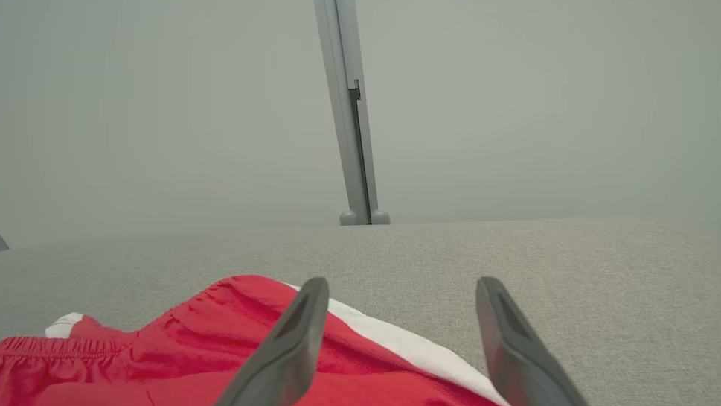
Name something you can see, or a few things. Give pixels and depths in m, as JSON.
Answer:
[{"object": "shorts", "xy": [143, 395], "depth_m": 0.213}]

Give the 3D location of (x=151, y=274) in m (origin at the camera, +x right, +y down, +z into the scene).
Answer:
(-0.235, 0.081, 0.425)

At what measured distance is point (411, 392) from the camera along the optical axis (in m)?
0.204

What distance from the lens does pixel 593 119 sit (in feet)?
2.205

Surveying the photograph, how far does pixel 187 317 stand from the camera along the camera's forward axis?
281 millimetres

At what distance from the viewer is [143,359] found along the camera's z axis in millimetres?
265

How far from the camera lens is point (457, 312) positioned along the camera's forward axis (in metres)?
0.297

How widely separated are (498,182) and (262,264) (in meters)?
0.533

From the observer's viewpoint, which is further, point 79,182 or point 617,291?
point 79,182

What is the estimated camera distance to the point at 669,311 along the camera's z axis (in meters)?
0.272

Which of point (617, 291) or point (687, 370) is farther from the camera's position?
point (617, 291)

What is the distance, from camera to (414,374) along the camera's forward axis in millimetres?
218

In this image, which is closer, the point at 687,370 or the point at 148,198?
the point at 687,370

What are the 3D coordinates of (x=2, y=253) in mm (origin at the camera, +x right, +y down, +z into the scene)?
(-537, 76, 575)

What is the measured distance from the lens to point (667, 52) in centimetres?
60.7

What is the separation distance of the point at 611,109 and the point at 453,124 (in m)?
0.290

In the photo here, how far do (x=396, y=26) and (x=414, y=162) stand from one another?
24.5cm

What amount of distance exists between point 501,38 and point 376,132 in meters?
0.276
